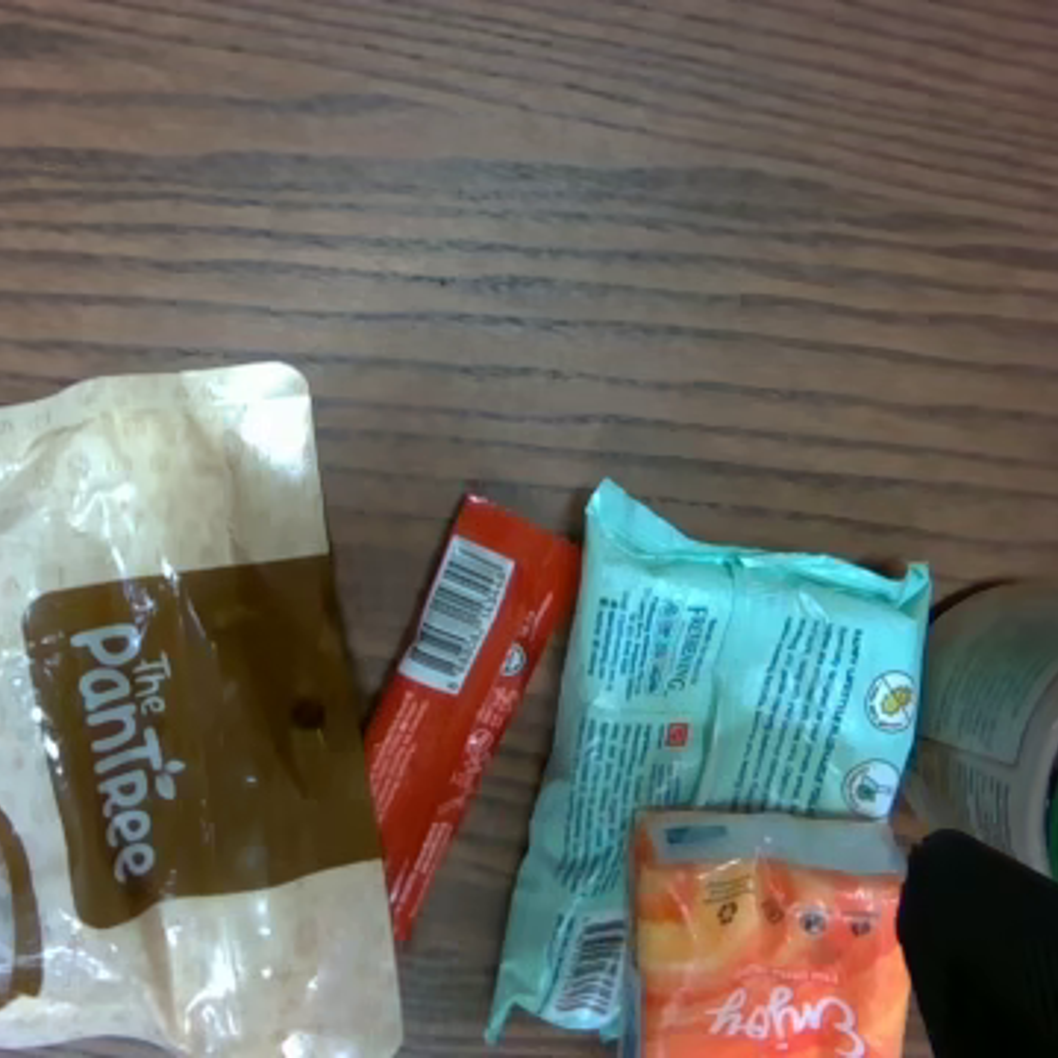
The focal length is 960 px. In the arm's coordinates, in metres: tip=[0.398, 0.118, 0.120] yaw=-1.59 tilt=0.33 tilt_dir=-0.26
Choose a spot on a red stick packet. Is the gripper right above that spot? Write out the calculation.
Red stick packet: pixel (501, 592)
Going straight down, the gripper lands at: (408, 624)
Error right in the picture ≈ 0.021 m
Error up in the picture ≈ 0.007 m
Picture right, in the arm's axes = (cos(yaw), sin(yaw)) = (cos(-1.59), sin(-1.59)) = (-0.019, -1.000)
Picture up, in the arm's axes = (-sin(yaw), cos(yaw)) = (1.000, -0.019)
Move = error right * picture right + error up * picture up = 0.021 * (-0.019, -1.000) + 0.007 * (1.000, -0.019) = (0.007, -0.021) m
New position = tip + move = (0.398, 0.118) + (0.007, -0.021) = (0.405, 0.097) m
Length of the move = sqrt(0.007^2 + (-0.021)^2) = 0.022 m
Lined up (within 0.02 m)? 0.022 >= 0.02, so no
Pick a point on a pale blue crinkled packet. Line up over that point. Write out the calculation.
Pale blue crinkled packet: pixel (742, 671)
Going straight down, the gripper lands at: (408, 624)
Error right in the picture ≈ 0.070 m
Error up in the picture ≈ -0.007 m
Picture right, in the arm's axes = (cos(yaw), sin(yaw)) = (cos(-1.59), sin(-1.59)) = (-0.019, -1.000)
Picture up, in the arm's axes = (-sin(yaw), cos(yaw)) = (1.000, -0.019)
Move = error right * picture right + error up * picture up = 0.070 * (-0.019, -1.000) + (-0.007) * (1.000, -0.019) = (-0.008, -0.070) m
New position = tip + move = (0.398, 0.118) + (-0.008, -0.070) = (0.390, 0.048) m
Length of the move = sqrt((-0.008)^2 + (-0.070)^2) = 0.070 m
Lined up before moving (within 0.02 m)? 0.070 >= 0.02, so no
